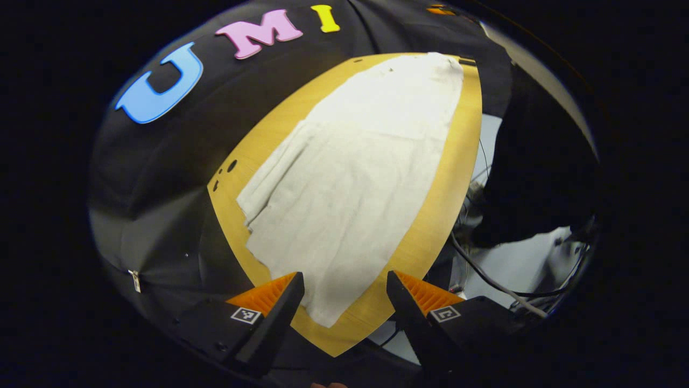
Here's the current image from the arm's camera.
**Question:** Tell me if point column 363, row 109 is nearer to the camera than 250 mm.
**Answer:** No.

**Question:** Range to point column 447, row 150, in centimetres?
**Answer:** Approximately 21.1 cm.

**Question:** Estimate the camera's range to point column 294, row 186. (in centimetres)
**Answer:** Approximately 28.7 cm.

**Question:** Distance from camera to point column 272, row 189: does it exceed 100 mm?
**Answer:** Yes.

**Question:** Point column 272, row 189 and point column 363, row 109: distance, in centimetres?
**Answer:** Approximately 27.1 cm.

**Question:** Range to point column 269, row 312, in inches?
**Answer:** Approximately 2.8 in.

